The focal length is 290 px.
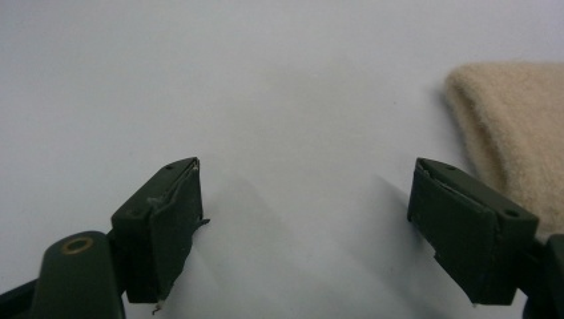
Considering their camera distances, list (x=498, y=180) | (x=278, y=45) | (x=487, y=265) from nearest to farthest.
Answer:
(x=487, y=265)
(x=498, y=180)
(x=278, y=45)

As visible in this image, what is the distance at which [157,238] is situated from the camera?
0.208 ft

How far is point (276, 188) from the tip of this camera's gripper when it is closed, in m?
0.012

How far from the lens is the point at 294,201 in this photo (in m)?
0.112

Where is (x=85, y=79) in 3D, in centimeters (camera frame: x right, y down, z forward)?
(-9.4, -3.9, 13.8)

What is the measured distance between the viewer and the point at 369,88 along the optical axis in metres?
0.140

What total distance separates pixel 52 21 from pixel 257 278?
6.99 inches

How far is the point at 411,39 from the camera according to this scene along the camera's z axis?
157mm

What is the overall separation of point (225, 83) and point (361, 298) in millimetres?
108

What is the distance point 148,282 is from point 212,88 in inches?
3.78

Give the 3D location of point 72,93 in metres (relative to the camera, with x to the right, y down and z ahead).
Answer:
(-0.098, -0.031, 0.134)

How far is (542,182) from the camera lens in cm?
9.2

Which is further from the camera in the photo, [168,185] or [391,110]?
[391,110]

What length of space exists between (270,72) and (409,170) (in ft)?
0.258

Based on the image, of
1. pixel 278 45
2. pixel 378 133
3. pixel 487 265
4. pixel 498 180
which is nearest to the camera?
pixel 487 265

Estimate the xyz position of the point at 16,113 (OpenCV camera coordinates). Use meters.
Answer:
(-0.118, -0.020, 0.128)

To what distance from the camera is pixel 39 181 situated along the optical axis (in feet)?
0.370

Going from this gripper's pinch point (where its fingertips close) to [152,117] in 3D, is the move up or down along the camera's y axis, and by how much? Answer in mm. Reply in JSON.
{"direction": "up", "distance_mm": 25}

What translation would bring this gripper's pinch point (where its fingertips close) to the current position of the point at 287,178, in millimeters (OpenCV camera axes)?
(-6, 1, 4)

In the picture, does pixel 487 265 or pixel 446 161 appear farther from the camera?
pixel 446 161

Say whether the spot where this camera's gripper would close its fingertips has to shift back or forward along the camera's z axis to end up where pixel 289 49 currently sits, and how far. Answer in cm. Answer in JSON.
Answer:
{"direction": "forward", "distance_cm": 3.8}

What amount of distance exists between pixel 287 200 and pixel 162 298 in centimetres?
5.7

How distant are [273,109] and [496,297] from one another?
0.331ft

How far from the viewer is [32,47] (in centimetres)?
14.9

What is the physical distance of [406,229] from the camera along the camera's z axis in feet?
0.356

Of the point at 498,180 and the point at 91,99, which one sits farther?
the point at 91,99

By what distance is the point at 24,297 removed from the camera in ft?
0.179
